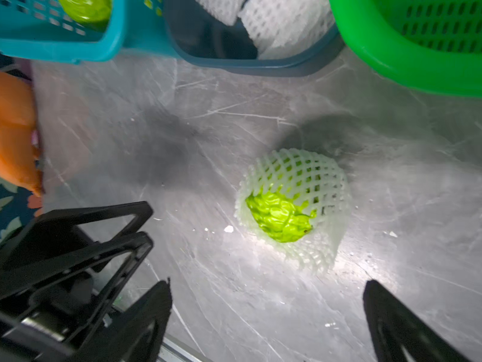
The lateral offset of the green basket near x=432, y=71 from the gripper fingertips is 7 centimeters right.
To center on the netted custard apple, the arm must translate right.
The gripper's remaining advance to be level with the green basket is 4 centimeters.
The camera is separated from the netted custard apple by 15 centimeters.
The TCP, moving up or down in the tool frame to center on the green basket, needs to go 9 centimeters up.
